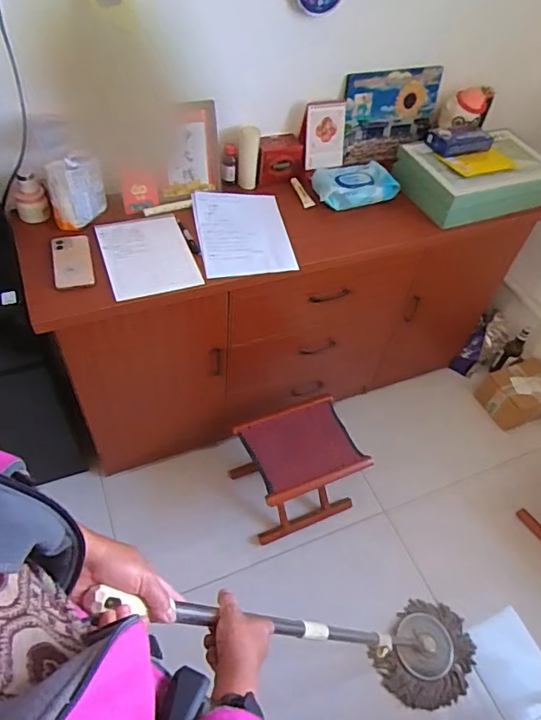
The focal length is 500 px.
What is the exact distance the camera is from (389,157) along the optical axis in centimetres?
136.8

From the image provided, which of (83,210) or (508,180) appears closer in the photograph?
(83,210)

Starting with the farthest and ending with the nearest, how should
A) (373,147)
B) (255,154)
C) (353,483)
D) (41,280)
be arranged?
1. (353,483)
2. (373,147)
3. (255,154)
4. (41,280)

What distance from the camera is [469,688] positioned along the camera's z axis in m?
1.240

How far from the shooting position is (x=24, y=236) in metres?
1.059

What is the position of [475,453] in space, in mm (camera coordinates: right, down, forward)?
(670, 306, 1644)

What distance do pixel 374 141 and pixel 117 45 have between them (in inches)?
26.64

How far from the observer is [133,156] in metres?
1.088

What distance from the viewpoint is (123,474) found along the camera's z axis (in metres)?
1.450

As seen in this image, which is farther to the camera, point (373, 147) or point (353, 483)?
point (353, 483)

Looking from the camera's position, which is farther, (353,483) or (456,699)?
(353,483)

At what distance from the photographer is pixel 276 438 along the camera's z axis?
133.0 centimetres

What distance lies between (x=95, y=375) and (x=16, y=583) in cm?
98.3

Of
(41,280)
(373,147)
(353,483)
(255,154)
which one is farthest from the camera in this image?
(353,483)

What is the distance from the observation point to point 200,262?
43.06 inches

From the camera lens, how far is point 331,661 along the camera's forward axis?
129.9cm

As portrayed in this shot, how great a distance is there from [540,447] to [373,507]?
2.091 feet

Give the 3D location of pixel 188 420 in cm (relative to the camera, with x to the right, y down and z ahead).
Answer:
(-22.7, 16.7, 139.7)

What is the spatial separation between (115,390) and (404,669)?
1013 millimetres

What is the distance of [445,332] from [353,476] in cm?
54.4

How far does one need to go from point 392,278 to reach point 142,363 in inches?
26.39

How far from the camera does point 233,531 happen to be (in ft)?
4.670

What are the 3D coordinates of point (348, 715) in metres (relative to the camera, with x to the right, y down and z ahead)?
(0.190, 0.863, 1.221)
